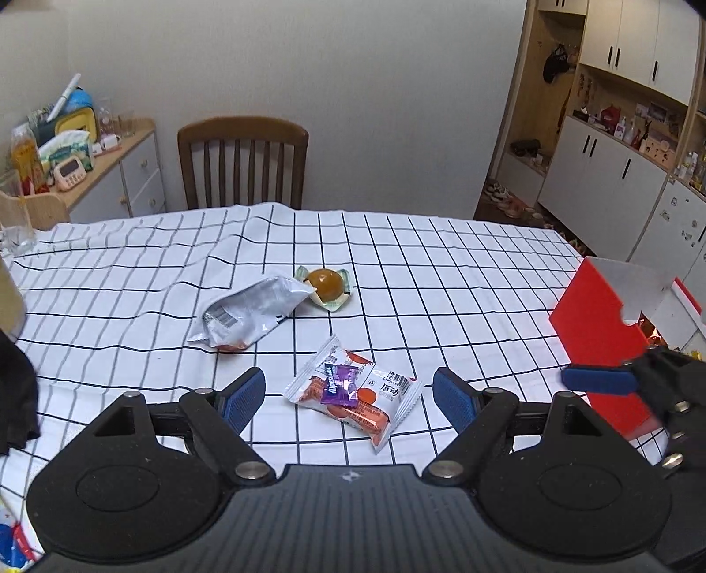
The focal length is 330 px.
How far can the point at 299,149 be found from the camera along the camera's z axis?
917 mm

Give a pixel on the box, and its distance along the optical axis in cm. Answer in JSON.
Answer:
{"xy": [596, 335], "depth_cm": 30.1}

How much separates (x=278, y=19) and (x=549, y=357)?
43.32 inches

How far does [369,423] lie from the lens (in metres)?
0.242

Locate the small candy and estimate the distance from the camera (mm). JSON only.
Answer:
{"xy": [339, 384], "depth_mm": 254}

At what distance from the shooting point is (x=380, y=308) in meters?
0.377

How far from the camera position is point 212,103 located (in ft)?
2.866

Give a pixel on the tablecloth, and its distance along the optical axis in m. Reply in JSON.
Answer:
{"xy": [441, 273], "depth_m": 0.440}

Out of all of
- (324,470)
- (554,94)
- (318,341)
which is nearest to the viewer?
(324,470)

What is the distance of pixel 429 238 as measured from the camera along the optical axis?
0.508m

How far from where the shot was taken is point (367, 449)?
25.0cm

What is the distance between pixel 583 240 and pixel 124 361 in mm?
2547

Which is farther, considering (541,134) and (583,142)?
(541,134)

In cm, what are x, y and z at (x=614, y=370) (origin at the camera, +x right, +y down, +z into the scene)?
(16.2, 4.7, 15.1)

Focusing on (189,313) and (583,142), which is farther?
(583,142)

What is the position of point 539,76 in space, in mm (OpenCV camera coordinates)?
(1713, -1973, 2126)

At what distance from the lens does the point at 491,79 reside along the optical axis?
96.5cm

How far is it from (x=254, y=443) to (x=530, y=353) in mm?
315

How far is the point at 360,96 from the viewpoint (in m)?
0.963

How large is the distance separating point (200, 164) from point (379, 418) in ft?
3.494
